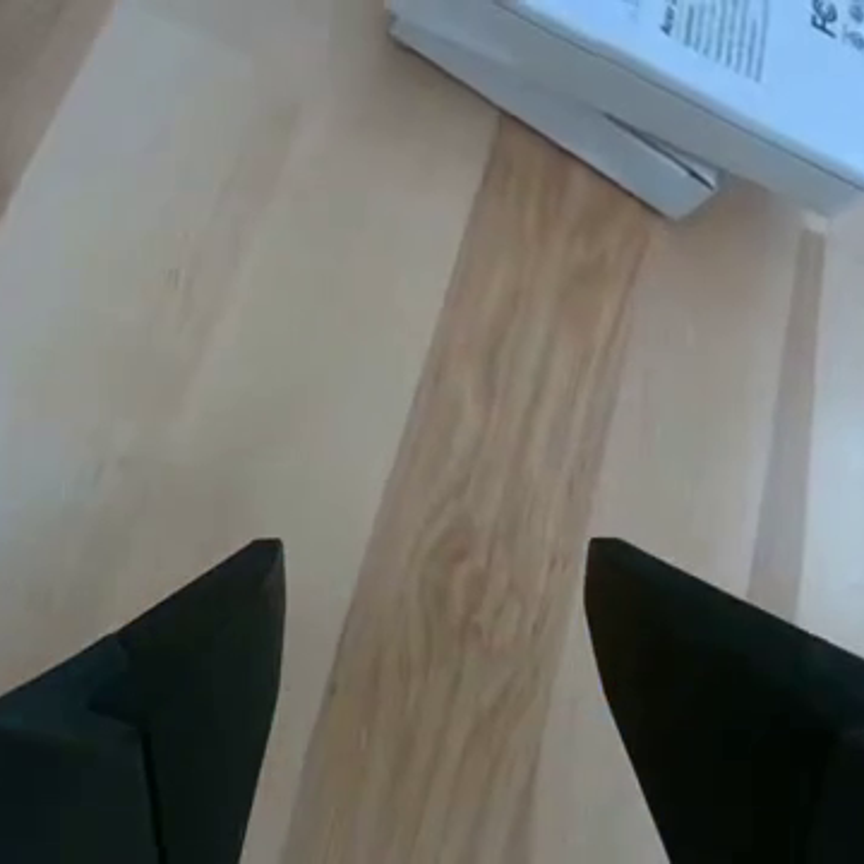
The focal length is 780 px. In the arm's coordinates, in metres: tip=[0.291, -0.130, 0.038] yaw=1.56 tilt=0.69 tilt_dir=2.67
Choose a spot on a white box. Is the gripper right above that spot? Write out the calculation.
White box: at (658, 171)
Where the gripper would land: (347, 596)
Error right in the picture ≈ 0.070 m
Error up in the picture ≈ 0.098 m
Picture right, in the arm's axes = (cos(yaw), sin(yaw)) = (cos(1.56), sin(1.56)) = (0.011, 1.000)
Picture up, in the arm's axes = (-sin(yaw), cos(yaw)) = (-1.000, 0.011)
Move = error right × picture right + error up × picture up = 0.070 × (0.011, 1.000) + 0.098 × (-1.000, 0.011) = (-0.097, 0.071) m
Target = tip + move = (0.291, -0.130) + (-0.097, 0.071) = (0.194, -0.059) m
Distance to move = √((-0.097)² + 0.071²) = 0.120 m
Lined up (within 0.02 m)? 0.120 ≥ 0.02, so no
